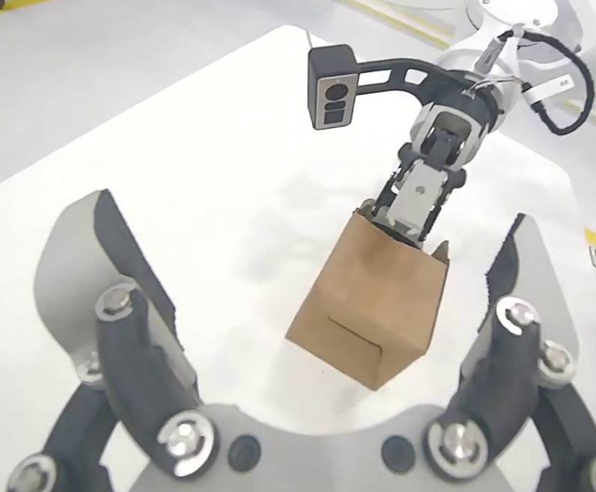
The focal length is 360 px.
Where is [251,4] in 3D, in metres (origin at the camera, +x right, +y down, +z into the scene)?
(-0.308, -1.534, 2.138)

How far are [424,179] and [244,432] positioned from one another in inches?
8.05

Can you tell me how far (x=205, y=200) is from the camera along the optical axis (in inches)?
13.71

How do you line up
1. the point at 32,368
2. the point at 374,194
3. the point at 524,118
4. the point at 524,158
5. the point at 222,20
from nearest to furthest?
the point at 32,368 < the point at 374,194 < the point at 524,158 < the point at 222,20 < the point at 524,118

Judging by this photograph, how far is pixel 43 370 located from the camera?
0.236 metres

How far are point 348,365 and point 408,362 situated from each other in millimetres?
52

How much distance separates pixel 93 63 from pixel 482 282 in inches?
64.65

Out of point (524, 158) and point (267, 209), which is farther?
point (524, 158)

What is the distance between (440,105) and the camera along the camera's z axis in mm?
244

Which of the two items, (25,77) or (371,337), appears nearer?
(371,337)

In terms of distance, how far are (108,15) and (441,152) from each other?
6.692ft

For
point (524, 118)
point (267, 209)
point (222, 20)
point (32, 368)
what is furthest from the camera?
point (524, 118)

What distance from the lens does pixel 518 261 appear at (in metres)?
0.095

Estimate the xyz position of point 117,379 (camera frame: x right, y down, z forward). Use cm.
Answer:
(-3.2, 2.4, 6.9)

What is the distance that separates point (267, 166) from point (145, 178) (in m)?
0.126

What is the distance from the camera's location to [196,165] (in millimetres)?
371

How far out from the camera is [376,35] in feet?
7.689

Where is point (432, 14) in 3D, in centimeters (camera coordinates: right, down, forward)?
(104.4, -180.1, 252.3)

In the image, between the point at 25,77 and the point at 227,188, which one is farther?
the point at 25,77

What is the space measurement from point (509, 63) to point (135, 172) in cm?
33.9

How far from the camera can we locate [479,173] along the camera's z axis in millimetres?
513

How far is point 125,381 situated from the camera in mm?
69

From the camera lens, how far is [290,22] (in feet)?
6.954
